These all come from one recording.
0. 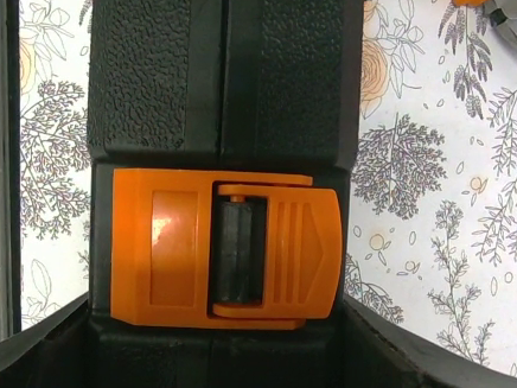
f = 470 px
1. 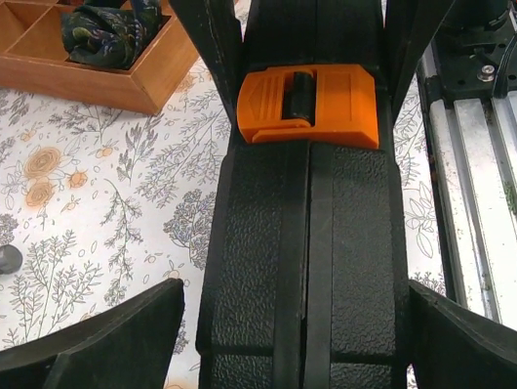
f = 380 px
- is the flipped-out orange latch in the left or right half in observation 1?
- Right
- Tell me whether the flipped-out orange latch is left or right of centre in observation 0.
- Left
